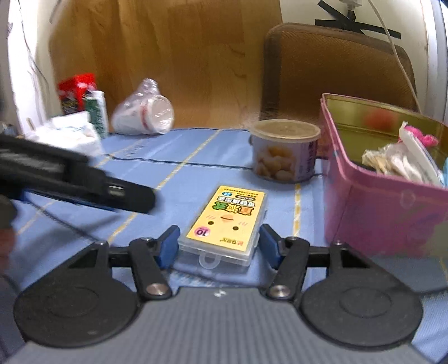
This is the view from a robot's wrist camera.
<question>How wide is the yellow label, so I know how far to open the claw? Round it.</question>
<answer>4 centimeters</answer>
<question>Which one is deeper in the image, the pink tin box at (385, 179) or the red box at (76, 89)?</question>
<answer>the red box</answer>
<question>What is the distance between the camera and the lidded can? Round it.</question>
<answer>21 centimeters</answer>
